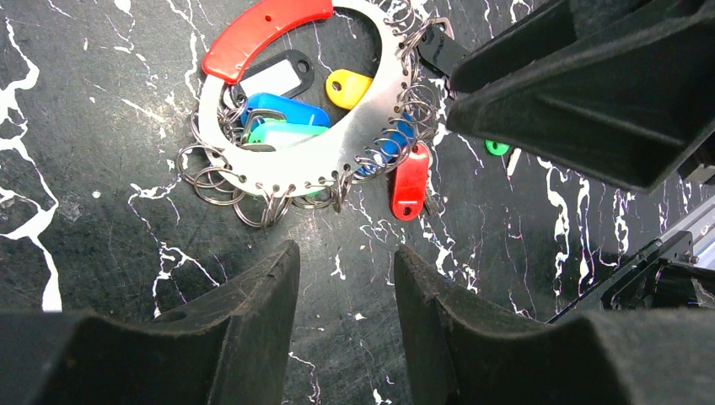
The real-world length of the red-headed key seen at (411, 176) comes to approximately 48mm.
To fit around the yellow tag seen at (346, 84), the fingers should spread 21mm.
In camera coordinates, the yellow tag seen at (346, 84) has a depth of 201mm.
